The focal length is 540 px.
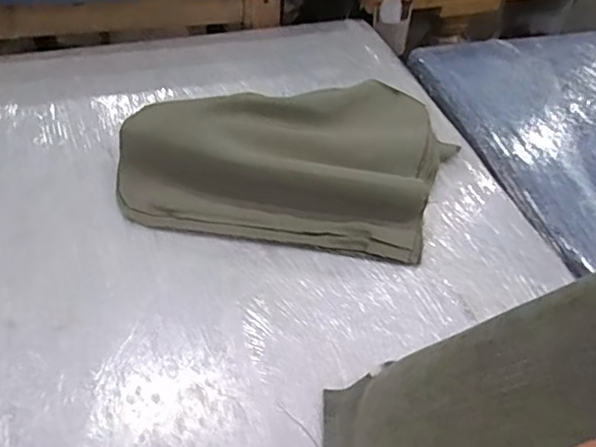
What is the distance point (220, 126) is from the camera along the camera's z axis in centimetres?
83.2

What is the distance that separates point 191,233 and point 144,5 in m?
0.659

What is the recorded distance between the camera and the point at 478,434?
43.9 centimetres

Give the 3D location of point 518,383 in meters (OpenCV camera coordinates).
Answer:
(0.175, 0.127, 0.426)

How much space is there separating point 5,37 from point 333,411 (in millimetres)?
1032

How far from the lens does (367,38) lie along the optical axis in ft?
3.965

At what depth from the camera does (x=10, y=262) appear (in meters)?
0.744

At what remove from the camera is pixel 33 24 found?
1143 millimetres

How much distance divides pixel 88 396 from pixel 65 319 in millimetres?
114

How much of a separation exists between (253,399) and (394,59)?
0.811 m

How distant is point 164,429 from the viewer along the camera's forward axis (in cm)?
59.9

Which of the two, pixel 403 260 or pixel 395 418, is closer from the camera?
pixel 395 418

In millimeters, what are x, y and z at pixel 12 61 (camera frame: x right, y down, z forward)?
(-567, -322, 1065)

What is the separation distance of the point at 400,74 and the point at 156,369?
790mm

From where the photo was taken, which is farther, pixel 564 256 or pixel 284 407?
pixel 564 256

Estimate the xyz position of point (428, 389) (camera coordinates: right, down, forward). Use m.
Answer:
(0.124, 0.158, 0.512)

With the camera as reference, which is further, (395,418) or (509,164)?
(509,164)

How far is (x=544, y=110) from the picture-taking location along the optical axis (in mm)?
1030

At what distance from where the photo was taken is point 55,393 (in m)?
0.620

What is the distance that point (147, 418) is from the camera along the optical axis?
0.606 metres

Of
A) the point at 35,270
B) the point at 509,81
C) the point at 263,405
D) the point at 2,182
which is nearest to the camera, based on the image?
the point at 263,405

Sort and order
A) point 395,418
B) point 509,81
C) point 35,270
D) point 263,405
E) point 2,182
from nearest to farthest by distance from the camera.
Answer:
1. point 395,418
2. point 263,405
3. point 35,270
4. point 2,182
5. point 509,81

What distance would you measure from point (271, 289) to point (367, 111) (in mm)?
373
